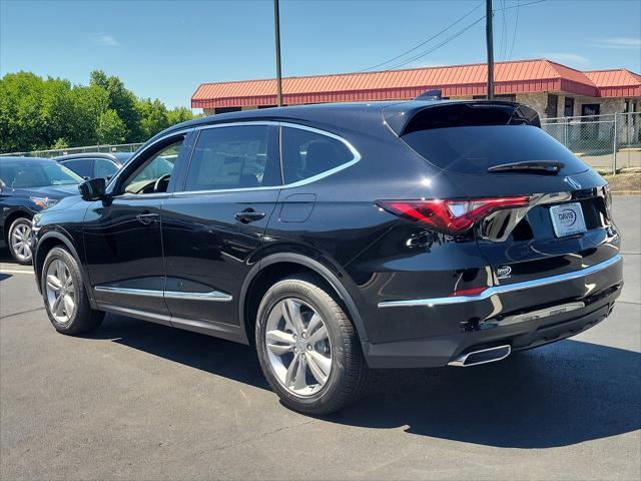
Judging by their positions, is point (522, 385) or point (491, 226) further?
point (522, 385)

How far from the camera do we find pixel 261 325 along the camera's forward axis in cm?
412

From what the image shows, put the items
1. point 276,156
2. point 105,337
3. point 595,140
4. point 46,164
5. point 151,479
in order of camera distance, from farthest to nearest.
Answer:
1. point 595,140
2. point 46,164
3. point 105,337
4. point 276,156
5. point 151,479

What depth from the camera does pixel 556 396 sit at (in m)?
4.17

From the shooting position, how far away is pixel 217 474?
10.9ft

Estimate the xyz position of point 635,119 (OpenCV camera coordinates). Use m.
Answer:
(18.24, -6.99, 37.78)

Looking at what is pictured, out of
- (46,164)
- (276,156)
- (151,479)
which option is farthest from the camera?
(46,164)

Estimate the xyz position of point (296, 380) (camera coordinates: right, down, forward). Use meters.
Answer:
(-0.14, 0.86, 3.99)

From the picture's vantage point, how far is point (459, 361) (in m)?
3.38

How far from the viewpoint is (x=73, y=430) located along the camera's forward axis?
393 centimetres

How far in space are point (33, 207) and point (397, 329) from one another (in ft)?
27.2

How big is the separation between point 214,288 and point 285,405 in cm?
91

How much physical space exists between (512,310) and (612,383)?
1.51m

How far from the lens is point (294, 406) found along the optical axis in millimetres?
4016

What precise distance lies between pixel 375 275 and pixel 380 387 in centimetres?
126

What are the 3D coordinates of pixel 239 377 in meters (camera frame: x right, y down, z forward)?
(-0.59, 1.00, 4.77)

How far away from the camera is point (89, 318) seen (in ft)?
19.0

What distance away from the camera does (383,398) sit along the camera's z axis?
4250 mm

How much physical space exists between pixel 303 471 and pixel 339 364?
24.7 inches

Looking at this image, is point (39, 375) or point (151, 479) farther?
point (39, 375)

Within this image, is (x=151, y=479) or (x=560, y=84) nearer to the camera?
(x=151, y=479)

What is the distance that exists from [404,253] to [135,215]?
8.10 ft

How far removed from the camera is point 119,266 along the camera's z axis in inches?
205
